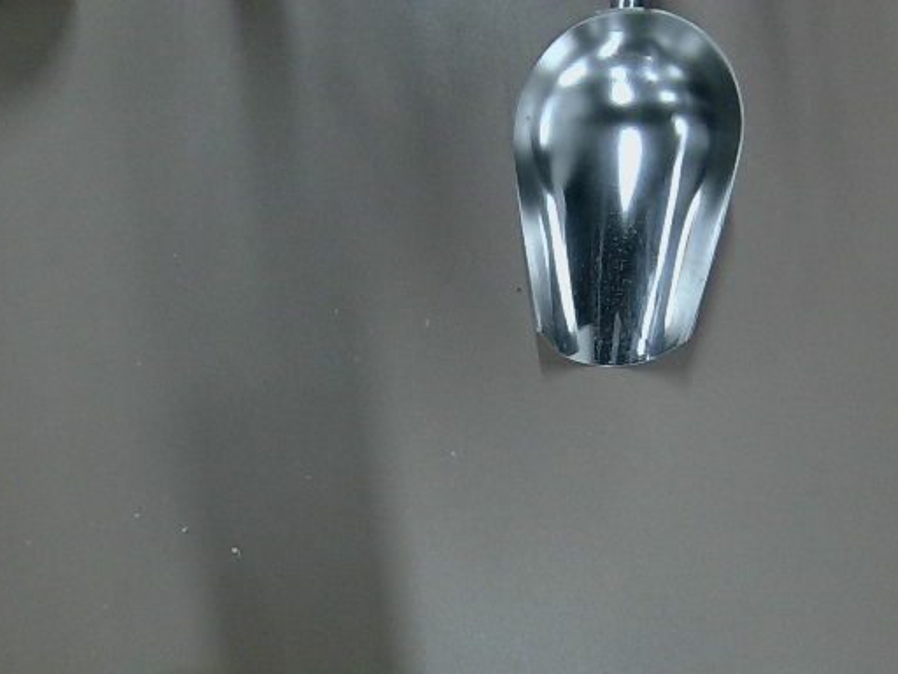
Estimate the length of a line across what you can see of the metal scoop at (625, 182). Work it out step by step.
Actual span: about 9.3 cm
Edges: (518, 182), (732, 182)
Span in pixels = 732 - 518 = 214 px
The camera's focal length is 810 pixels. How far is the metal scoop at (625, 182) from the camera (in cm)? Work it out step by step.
Distance from the camera = focal length * actual span / span in pixels = 810 * 9.3 / 214 = 35.2 cm
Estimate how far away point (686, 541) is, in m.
0.380
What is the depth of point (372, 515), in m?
0.386
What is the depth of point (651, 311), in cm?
36.6
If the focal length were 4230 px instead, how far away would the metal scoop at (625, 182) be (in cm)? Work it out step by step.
Distance from the camera = focal length * actual span / span in pixels = 4230 * 9.3 / 214 = 183.8 cm
